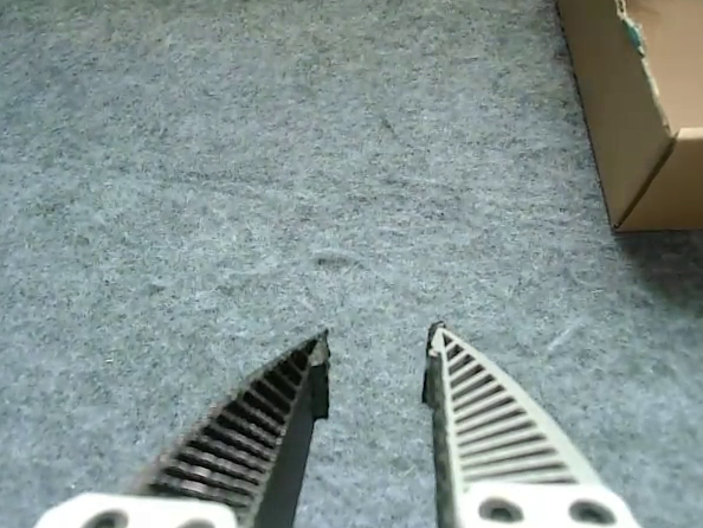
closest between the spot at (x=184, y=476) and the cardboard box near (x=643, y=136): spot at (x=184, y=476)
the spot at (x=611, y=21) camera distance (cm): 18.2
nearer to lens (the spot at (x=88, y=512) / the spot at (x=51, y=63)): spot at (x=88, y=512)
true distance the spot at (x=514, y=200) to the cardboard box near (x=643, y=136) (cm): 5.1
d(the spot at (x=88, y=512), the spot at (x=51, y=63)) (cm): 26.7
